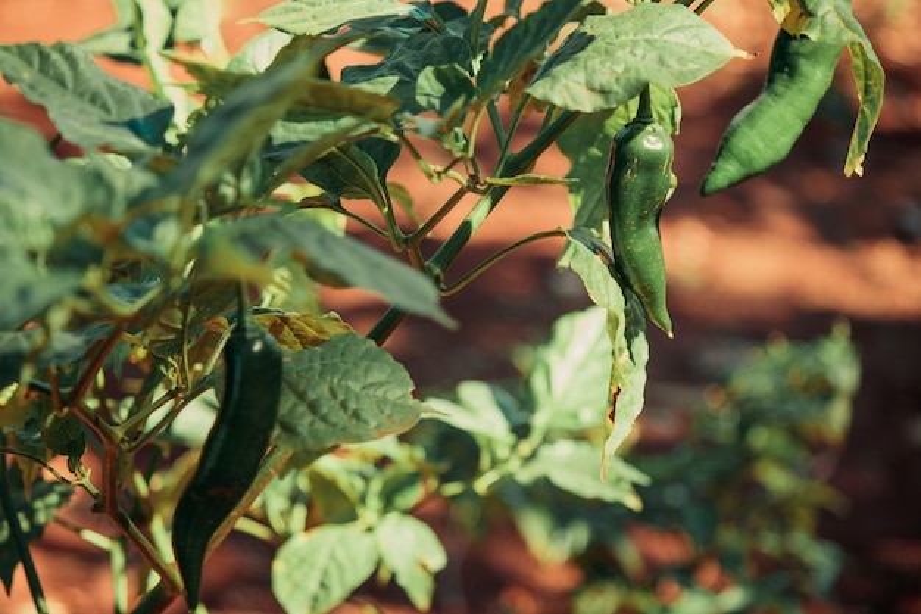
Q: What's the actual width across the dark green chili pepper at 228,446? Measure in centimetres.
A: Around 2.1 cm, I'd say.
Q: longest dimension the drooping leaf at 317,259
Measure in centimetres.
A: Somewhere around 7.1 cm.
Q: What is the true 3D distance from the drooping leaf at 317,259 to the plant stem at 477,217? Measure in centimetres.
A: approx 21.0 cm
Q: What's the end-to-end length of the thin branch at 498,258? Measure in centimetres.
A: Around 5.4 cm long.
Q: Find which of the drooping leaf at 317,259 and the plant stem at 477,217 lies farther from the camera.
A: It's the plant stem.
